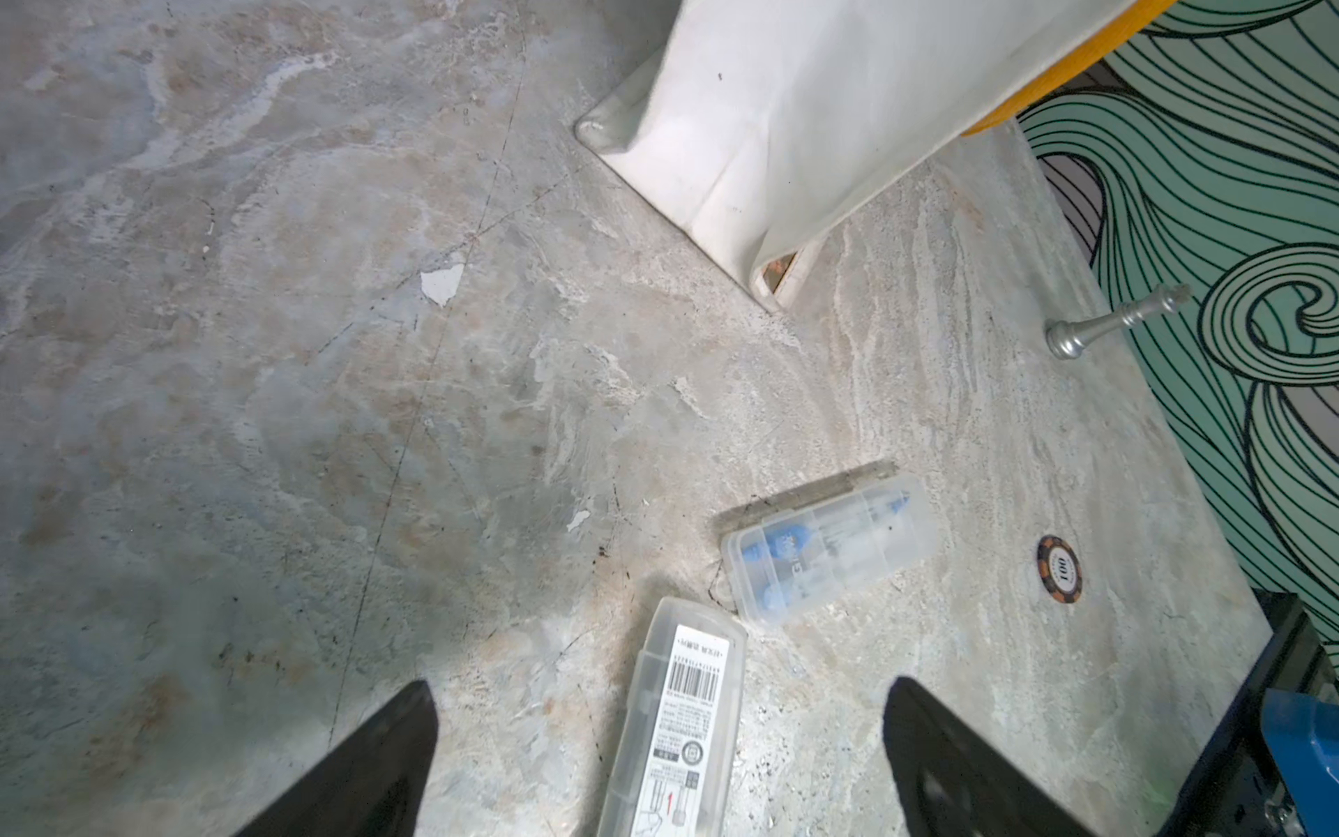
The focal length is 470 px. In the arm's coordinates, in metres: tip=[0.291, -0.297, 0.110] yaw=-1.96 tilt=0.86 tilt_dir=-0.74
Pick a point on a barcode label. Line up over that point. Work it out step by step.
Barcode label: at (694, 681)
Going straight down, the gripper lands at: (566, 647)
Gap right in the image ≈ 0.047 m
Gap up in the image ≈ -0.012 m
Image right, in the arm's axes = (cos(yaw), sin(yaw)) = (cos(-1.96), sin(-1.96)) = (-0.379, -0.925)
Image up, in the arm's axes = (-sin(yaw), cos(yaw)) = (0.925, -0.379)
Move = gap right × image right + gap up × image up = 0.047 × (-0.379, -0.925) + (-0.012) × (0.925, -0.379) = (-0.029, -0.039) m
Target = tip + move = (0.291, -0.297) + (-0.029, -0.039) = (0.262, -0.336) m
Distance to move = √((-0.029)² + (-0.039)²) = 0.049 m
Lined up before moving (within 0.02 m)? 0.049 ≥ 0.02, so no
